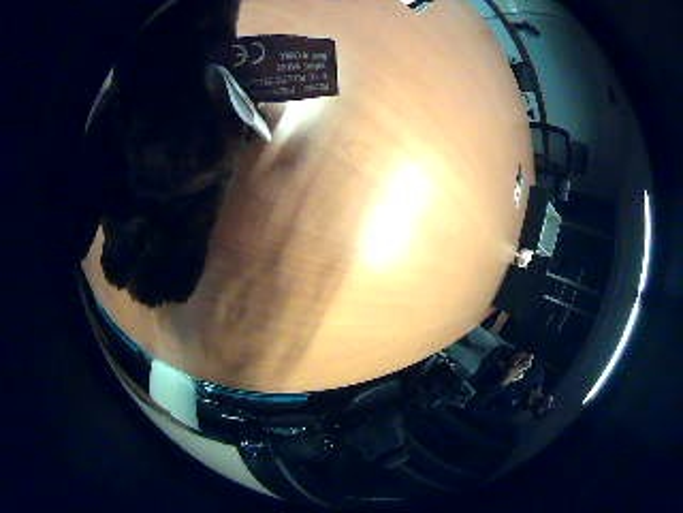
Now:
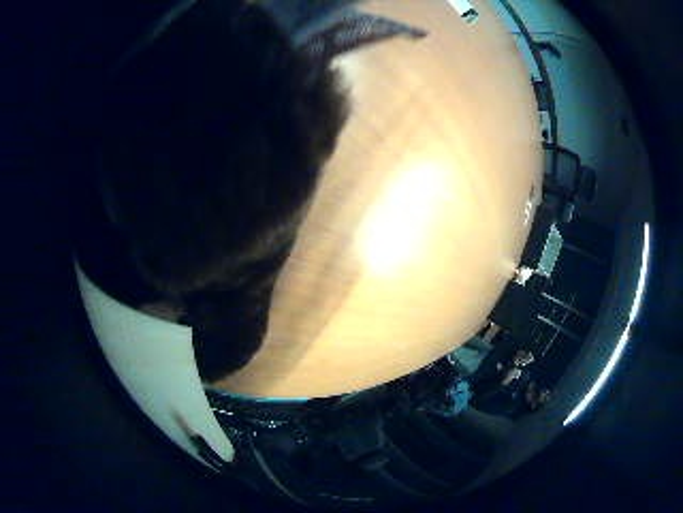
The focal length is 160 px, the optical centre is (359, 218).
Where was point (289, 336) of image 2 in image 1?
[286, 329]
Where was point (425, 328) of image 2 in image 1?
[424, 317]
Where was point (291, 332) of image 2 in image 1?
[287, 324]
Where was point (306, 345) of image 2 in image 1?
[303, 337]
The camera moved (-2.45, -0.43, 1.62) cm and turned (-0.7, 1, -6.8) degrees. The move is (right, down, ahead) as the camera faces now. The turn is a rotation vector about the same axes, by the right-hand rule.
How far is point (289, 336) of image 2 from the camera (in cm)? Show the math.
Same point in image 1: (286, 329)
Lens distortion: too large to triangulate
Depth ≈ 10.6 cm
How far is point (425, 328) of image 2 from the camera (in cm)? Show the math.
Same point in image 1: (424, 317)
Lens distortion: too large to triangulate
Depth ≈ 22.4 cm
